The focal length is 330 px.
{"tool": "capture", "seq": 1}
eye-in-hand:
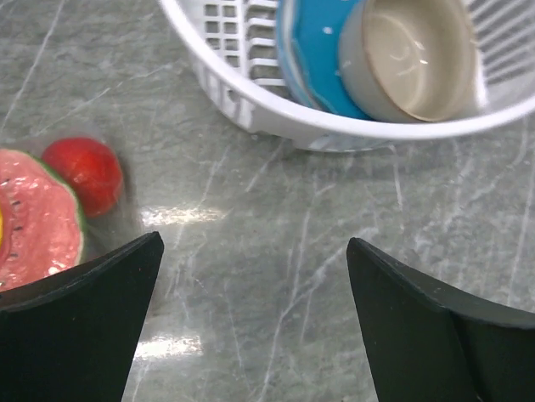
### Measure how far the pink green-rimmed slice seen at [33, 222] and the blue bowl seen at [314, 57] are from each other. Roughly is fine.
About 0.29 meters.

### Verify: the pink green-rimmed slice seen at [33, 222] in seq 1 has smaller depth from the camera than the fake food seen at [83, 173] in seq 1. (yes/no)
Yes

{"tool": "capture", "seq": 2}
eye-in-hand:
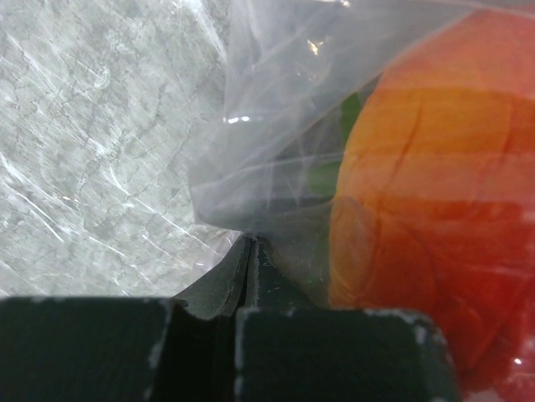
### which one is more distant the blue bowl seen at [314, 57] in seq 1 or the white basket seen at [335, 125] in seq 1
The farther one is the blue bowl.

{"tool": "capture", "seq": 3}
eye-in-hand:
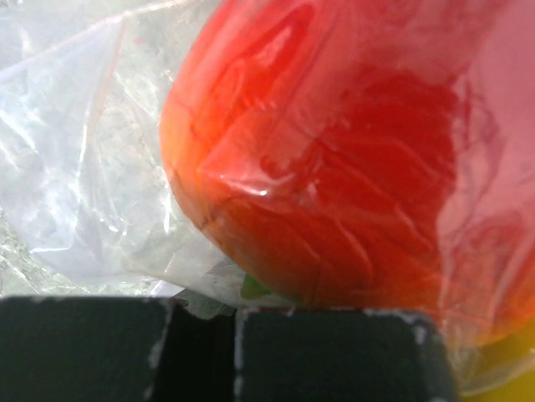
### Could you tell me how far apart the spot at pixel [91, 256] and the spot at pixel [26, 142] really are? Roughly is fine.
I'd say 0.07 meters.

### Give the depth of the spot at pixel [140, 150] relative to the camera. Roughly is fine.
Approximately 0.13 meters.

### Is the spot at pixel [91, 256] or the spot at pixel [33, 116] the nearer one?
The spot at pixel [33, 116] is nearer.

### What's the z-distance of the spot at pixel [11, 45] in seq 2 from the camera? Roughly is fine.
I'd estimate 0.10 meters.

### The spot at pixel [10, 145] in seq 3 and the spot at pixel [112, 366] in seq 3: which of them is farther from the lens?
The spot at pixel [10, 145] in seq 3 lies farther out.

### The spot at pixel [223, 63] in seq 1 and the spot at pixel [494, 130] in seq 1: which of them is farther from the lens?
the spot at pixel [494, 130] in seq 1

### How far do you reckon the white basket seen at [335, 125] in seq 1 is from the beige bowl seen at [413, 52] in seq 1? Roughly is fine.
I'd say 0.19 meters.

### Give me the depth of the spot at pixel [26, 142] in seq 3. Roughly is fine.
0.14 meters.

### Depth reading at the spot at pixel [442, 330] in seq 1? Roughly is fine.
Somewhere near 0.07 meters.

